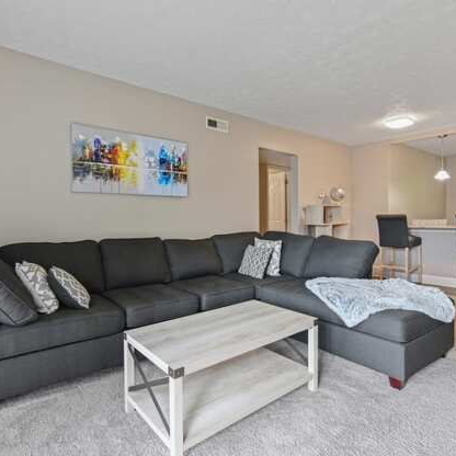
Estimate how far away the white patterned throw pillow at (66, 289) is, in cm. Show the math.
Endpoints: (47, 270), (88, 308)
Actual span ≈ 38.1 cm
Apparent span = √((88 − 47)² + (308 − 270)²) = 56 px
Focal length ≈ 320 px
Distance from the camera = focal length × actual span / apparent span = 320 × 38.1 / 56 = 217.7 cm
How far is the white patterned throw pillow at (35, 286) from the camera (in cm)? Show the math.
Endpoints: (25, 261), (54, 312)
Actual span ≈ 38.3 cm
Apparent span = √((54 − 25)² + (312 − 261)²) = 59 px
Distance from the camera = focal length × actual span / apparent span = 320 × 38.3 / 59 = 207.7 cm
